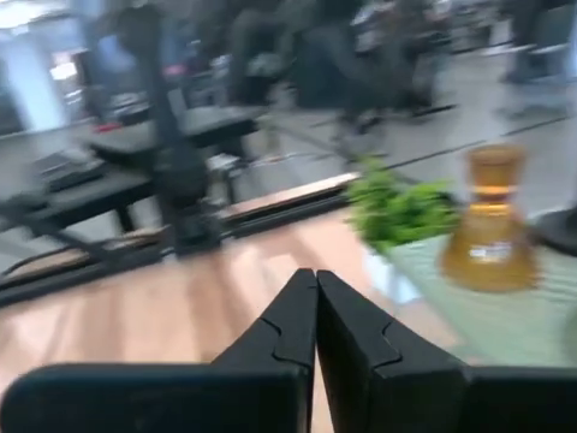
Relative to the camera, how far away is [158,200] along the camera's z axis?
2.226 feet

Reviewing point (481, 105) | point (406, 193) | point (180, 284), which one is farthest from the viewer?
point (481, 105)

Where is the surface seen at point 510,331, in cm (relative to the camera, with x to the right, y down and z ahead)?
(13.4, 7.0, 23.9)

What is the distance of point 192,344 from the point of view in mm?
475

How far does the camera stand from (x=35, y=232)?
23.82 inches

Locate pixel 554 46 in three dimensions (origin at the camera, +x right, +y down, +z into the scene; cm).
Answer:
(266.9, -170.6, 397.3)

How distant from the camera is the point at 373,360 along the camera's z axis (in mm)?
60

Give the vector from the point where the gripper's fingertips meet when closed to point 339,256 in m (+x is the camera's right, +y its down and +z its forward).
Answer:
(0.072, 0.044, 0.504)

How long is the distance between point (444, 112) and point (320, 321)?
5.057 m

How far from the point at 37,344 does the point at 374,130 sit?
3.702 metres

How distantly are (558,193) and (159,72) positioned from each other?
271.6 centimetres

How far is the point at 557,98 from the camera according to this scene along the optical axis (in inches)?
165.54

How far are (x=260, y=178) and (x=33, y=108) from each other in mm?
2497

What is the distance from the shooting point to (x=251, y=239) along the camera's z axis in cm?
71.3

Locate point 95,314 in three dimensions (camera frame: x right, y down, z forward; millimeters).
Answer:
(-285, 145, 565)

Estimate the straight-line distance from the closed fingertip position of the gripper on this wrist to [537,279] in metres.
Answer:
0.239

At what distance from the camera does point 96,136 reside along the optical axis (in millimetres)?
1222

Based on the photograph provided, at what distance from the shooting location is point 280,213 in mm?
766

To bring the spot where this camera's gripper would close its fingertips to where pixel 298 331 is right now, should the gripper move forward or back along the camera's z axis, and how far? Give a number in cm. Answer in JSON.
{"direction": "back", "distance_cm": 4.0}

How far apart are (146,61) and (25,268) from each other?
1.463ft

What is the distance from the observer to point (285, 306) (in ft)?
0.262

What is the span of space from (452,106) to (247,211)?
4.523m

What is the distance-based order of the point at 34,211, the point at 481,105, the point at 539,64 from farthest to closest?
the point at 481,105 > the point at 539,64 > the point at 34,211

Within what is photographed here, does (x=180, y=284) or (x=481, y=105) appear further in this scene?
(x=481, y=105)

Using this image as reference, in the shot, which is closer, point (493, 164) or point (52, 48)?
point (493, 164)

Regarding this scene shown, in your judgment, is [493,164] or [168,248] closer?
[493,164]

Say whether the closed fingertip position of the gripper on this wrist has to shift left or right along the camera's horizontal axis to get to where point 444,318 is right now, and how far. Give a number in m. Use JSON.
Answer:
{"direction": "right", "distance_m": 0.099}
